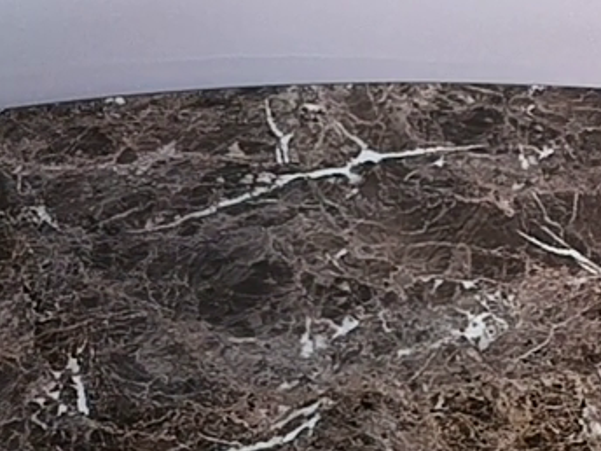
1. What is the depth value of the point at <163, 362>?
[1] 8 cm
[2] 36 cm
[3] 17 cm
2
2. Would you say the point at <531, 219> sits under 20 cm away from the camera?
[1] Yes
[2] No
2
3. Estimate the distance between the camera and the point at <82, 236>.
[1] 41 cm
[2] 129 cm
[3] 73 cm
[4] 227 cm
1
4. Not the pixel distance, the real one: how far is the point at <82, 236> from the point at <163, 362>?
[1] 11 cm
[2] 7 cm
1
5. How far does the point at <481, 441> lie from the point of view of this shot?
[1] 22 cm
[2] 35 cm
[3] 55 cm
2
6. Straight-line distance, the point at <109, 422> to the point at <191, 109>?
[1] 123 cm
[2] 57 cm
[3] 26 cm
3
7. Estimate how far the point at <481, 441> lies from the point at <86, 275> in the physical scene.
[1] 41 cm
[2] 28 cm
2
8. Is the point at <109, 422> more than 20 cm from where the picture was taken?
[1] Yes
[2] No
1
